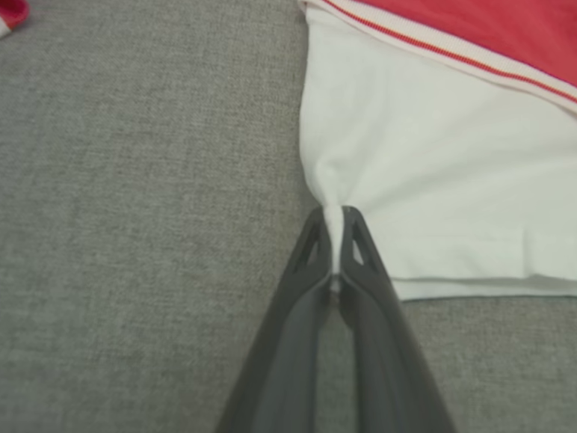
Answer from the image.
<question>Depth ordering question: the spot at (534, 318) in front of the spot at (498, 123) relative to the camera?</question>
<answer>yes</answer>
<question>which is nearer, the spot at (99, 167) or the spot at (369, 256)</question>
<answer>the spot at (369, 256)</answer>
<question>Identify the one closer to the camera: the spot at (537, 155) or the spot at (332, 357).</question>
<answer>the spot at (332, 357)</answer>
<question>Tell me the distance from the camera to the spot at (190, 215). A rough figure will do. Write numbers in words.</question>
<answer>one hundred nine millimetres</answer>
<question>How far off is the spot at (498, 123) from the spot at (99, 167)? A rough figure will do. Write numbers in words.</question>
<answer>one hundred thirty-nine millimetres</answer>
